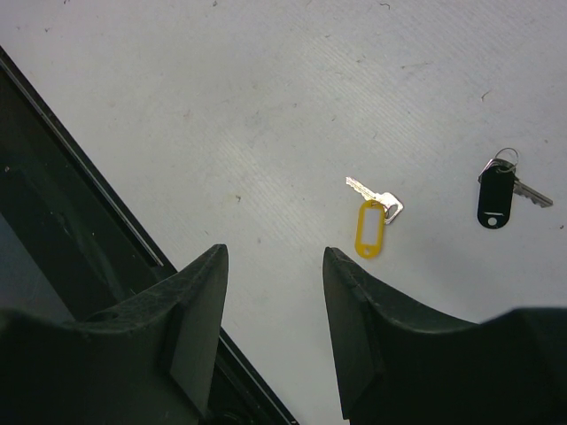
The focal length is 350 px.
In the picture, would the black-tagged key @ (497, 179) be moved right or left to get to the long yellow tag?
left
Compared with the black-tagged key @ (497, 179), which side is the small metal key @ (384, 198) on in the image, left or right?
left
